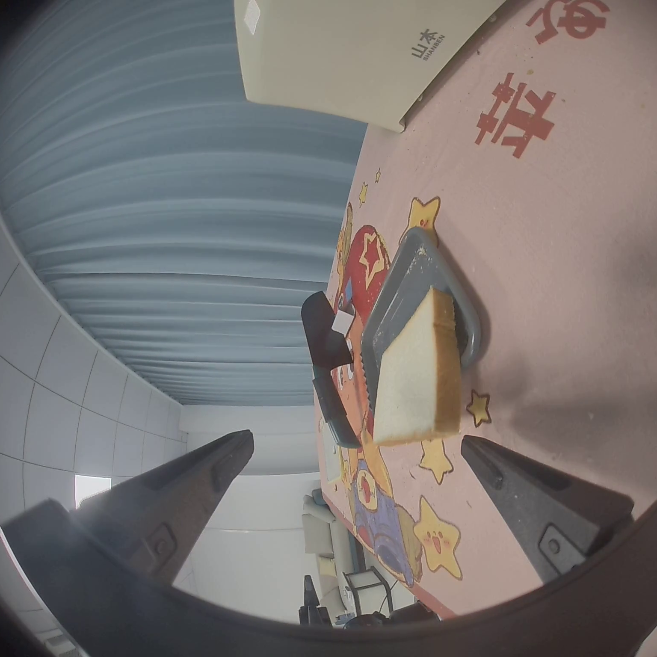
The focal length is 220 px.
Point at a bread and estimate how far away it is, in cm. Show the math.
Pixel: (420, 373)
Endpoints: (416, 441), (423, 299)
Size in pixels = √((423 - 416)² + (441 - 299)²) = 142 px
Physical size ≈ 7.8 cm
Depth = focal length × physical size / size in pixels = 220 × 7.8 / 142 = 12.1 cm
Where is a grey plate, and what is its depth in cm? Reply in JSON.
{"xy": [420, 267], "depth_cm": 15.8}
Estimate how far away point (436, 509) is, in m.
0.126
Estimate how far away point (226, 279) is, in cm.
110.9
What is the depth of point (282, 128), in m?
0.581
